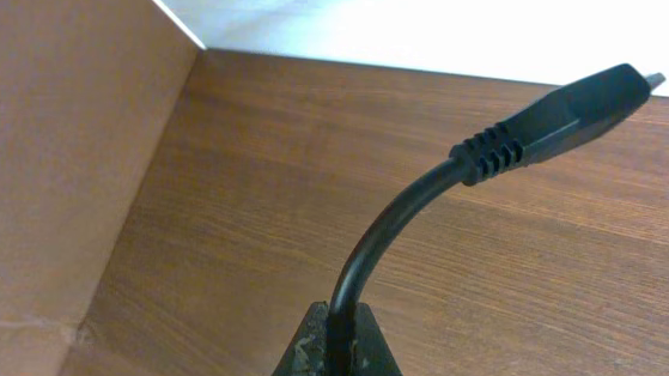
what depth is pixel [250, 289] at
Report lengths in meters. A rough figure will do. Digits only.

0.45

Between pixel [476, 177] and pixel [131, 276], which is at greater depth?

pixel [131, 276]

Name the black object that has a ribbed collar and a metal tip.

A cable with a plug

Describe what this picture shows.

A black cable with a metal-tipped connector rises from the gripper at the bottom edge, above a brown wood-grain surface with a tan object on the left and a white area at the top.

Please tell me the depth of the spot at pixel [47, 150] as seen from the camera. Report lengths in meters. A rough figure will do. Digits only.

0.43

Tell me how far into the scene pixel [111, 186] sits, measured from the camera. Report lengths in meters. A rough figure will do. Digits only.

0.51

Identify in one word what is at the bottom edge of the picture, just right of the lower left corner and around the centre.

Gripper

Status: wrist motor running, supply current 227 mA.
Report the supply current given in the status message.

The supply current is 227 mA.

